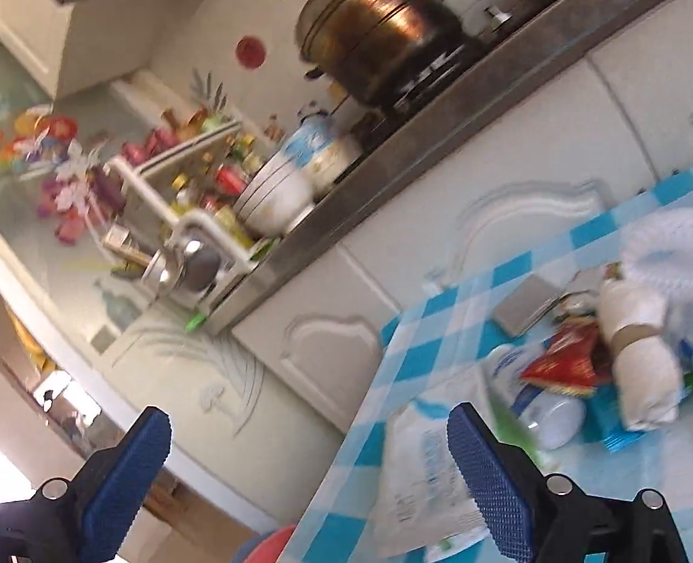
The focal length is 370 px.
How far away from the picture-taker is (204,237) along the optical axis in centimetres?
65.1

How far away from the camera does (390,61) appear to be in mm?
488

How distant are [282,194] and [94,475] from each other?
0.529 metres

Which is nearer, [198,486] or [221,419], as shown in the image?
[198,486]

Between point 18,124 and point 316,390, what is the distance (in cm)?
113.9

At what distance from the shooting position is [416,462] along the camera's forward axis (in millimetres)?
228

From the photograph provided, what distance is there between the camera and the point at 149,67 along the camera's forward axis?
1.039 meters

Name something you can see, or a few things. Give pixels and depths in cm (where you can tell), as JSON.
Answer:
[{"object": "dish rack", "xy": [202, 199]}, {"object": "paper roll", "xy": [642, 368]}, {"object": "white bag", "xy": [422, 489], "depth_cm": 20.8}, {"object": "red wrapper", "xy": [567, 362], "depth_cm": 19.4}]

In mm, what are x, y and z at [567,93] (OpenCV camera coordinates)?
(229, -194, 294)

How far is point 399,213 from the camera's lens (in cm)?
46.8

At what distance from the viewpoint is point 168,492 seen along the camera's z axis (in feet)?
7.502

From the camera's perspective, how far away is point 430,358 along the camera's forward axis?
1.330ft

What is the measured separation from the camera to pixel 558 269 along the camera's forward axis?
34.5cm

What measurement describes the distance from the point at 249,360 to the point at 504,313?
0.696m

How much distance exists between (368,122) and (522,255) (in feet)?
2.115

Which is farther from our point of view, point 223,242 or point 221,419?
point 221,419

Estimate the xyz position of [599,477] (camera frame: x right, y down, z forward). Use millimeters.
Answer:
(152, 109, 157)

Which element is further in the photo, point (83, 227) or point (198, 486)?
point (83, 227)
